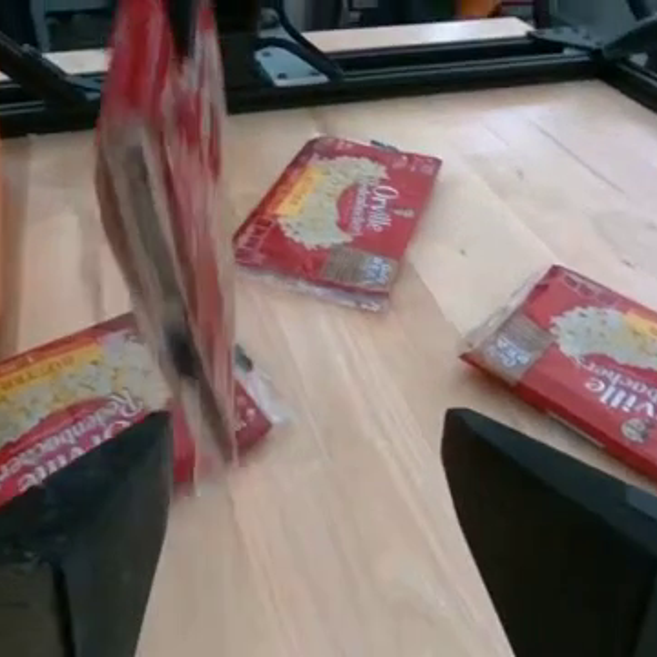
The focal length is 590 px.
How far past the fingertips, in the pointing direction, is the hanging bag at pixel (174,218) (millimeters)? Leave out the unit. 16
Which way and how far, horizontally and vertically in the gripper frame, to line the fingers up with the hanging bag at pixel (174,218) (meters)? 0.025 left / 0.036 up
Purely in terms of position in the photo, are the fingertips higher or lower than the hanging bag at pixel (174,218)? lower
